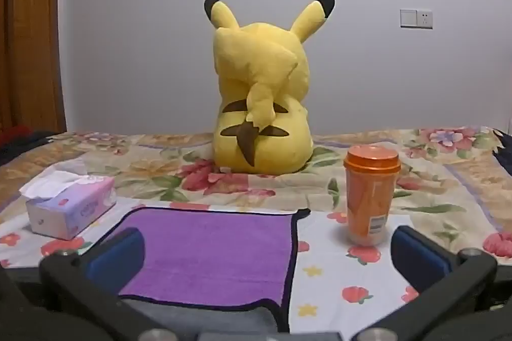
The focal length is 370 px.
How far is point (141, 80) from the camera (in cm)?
190.6
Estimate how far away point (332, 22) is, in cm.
172.2
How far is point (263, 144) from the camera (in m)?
0.82
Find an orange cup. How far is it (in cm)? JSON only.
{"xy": [373, 167], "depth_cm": 47.8}
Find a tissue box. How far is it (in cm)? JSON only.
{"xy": [61, 215], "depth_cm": 49.6}
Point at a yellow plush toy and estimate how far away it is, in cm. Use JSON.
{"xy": [261, 61], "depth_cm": 78.7}
